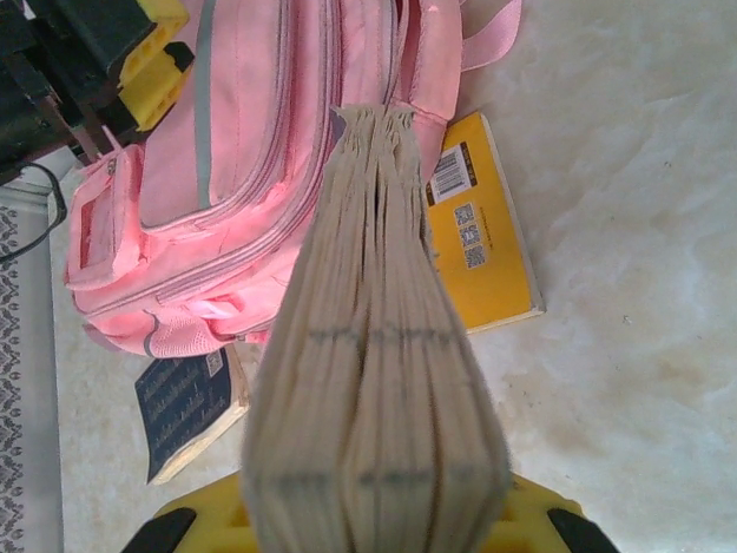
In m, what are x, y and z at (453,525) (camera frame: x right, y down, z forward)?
(0.011, 0.031, 0.057)

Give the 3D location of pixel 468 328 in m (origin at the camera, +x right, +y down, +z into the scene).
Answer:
(0.065, 0.034, 0.301)

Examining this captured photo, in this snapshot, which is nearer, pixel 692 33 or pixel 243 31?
pixel 692 33

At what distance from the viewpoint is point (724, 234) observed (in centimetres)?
23.7

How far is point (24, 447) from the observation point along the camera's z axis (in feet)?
2.37

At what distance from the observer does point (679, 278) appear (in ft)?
0.81

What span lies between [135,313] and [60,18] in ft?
0.89

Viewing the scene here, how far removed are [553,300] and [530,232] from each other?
46mm

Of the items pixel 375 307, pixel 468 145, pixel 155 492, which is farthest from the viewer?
pixel 155 492

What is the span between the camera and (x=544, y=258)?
292mm

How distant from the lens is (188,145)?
1.089 ft

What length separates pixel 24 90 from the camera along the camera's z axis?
0.22 metres

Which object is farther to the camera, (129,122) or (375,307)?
(129,122)

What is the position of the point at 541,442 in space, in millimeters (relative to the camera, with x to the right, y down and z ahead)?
(106, 102, 282)

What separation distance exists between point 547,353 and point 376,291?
0.810 ft

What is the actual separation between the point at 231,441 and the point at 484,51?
414 millimetres

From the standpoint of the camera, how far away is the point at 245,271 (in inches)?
13.02

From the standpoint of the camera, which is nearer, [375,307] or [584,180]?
[375,307]

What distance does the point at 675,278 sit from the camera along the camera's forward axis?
0.25 meters

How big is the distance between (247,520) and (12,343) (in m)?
0.91

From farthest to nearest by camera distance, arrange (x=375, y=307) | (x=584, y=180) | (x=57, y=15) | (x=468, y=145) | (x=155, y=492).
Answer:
(x=155, y=492), (x=468, y=145), (x=584, y=180), (x=57, y=15), (x=375, y=307)

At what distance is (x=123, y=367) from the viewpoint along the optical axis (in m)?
0.61

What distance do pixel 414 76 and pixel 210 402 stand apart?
0.36 metres
